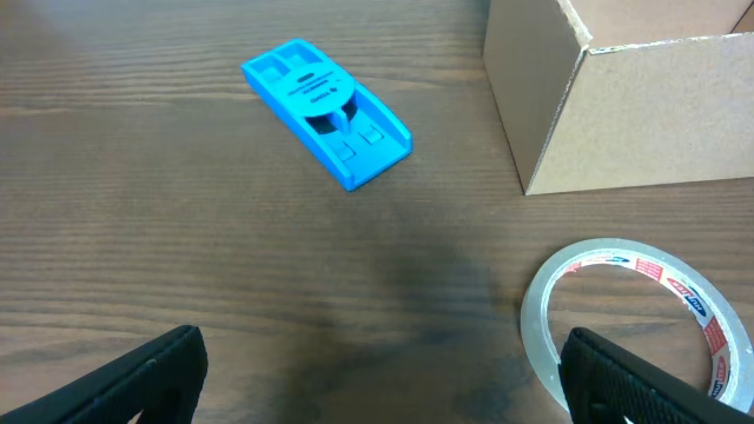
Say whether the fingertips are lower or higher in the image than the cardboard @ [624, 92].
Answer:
lower
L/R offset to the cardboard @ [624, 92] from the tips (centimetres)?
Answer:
right: 10.6 centimetres
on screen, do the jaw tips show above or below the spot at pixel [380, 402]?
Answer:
above
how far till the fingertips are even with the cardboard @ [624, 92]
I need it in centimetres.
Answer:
roughly 9.9 centimetres
